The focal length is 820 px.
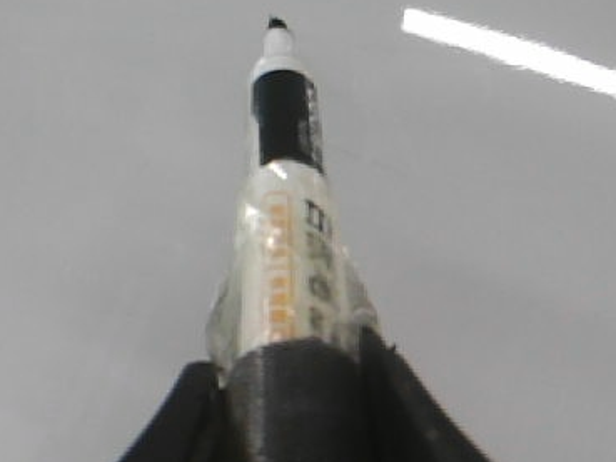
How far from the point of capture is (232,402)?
0.329 ft

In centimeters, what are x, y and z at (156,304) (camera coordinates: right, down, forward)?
(-5.3, 2.5, 28.4)

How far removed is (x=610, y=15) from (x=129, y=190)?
0.537ft

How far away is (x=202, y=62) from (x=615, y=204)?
0.453 feet

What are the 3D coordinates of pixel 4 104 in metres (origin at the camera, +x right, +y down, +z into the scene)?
(-0.106, -0.044, 0.282)

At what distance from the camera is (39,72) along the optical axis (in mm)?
279

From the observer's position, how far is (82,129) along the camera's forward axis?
27.9 cm

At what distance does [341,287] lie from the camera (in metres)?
0.121

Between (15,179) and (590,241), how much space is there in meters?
0.193

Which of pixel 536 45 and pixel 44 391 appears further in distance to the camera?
pixel 44 391

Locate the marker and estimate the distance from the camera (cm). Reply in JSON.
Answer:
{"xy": [287, 200], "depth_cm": 12.5}

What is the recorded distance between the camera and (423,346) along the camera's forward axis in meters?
0.272

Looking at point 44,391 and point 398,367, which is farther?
point 44,391

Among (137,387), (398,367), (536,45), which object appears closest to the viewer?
(398,367)

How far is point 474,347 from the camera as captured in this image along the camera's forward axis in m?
0.269

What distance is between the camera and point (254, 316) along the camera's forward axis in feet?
0.374

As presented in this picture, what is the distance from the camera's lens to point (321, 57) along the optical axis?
265mm

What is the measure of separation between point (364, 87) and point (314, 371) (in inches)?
6.75
